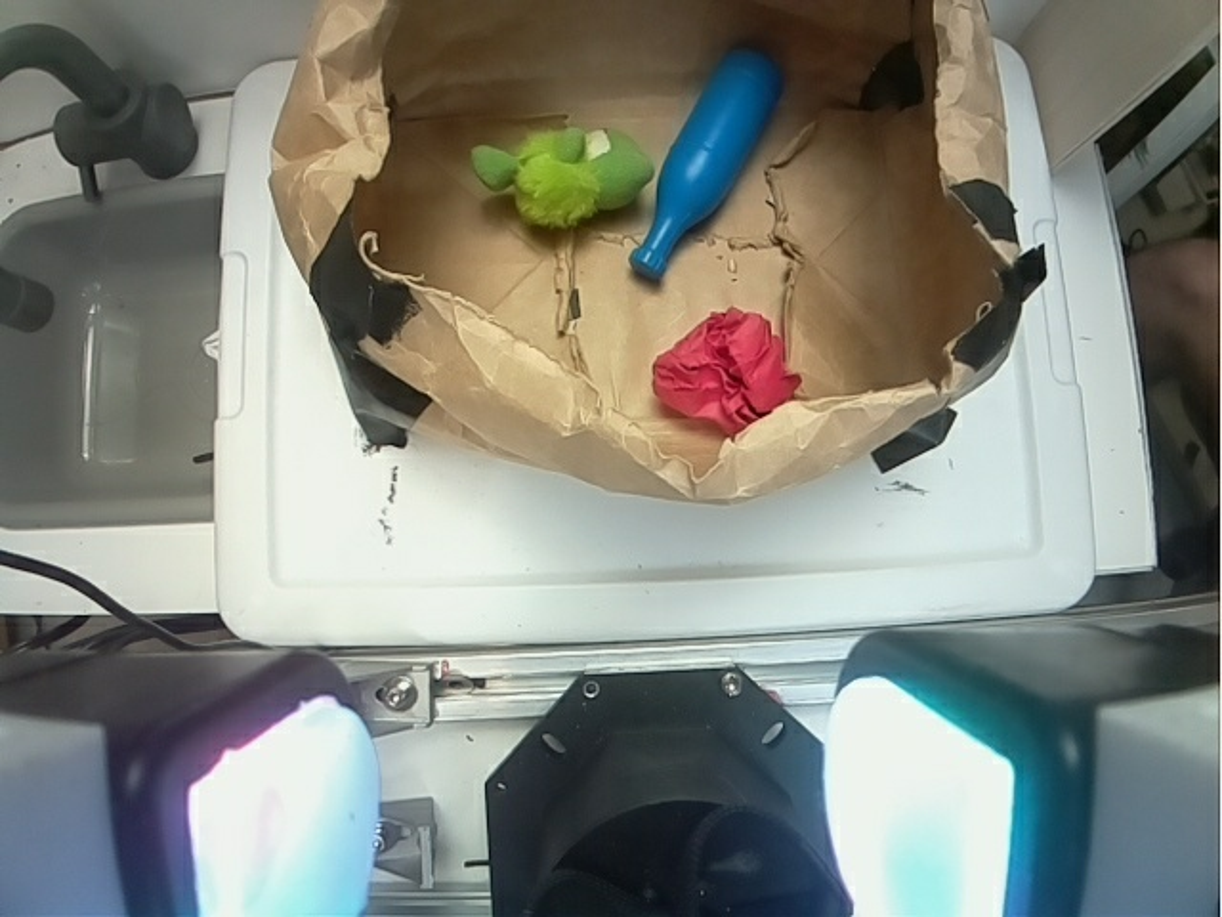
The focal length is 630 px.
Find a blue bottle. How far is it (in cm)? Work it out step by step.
Location: (705, 134)
Edge pixels: (641, 277), (765, 55)
Apparent span = √((765 - 641)² + (277 - 55)²) = 254 px
Real span ≈ 11.8 cm
Depth = focal length × real span / apparent span = 630 × 11.8 / 254 = 29.3 cm
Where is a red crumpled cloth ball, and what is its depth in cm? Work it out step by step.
Location: (724, 369)
Edge pixels: (678, 415), (777, 335)
Apparent span = √((777 - 678)² + (415 - 335)²) = 127 px
Real span ≈ 5.3 cm
Depth = focal length × real span / apparent span = 630 × 5.3 / 127 = 26.3 cm
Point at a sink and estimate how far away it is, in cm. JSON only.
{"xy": [96, 365], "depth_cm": 32.1}
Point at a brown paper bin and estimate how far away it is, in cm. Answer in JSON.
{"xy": [556, 392], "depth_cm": 16.9}
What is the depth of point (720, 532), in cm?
29.2
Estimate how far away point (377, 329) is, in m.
0.18
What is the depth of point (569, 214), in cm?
27.7
